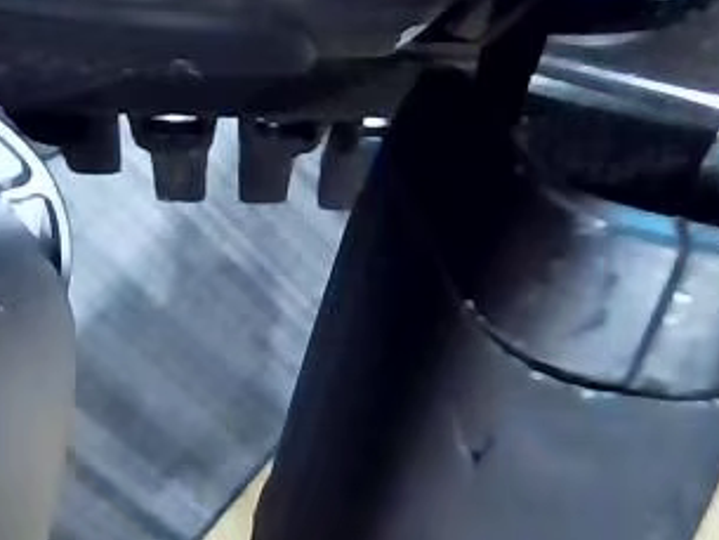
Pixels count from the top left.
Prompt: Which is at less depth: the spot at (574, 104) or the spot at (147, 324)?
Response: spot at (574, 104)

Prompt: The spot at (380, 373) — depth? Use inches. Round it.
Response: 2

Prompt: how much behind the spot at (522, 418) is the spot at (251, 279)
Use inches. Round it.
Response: 25

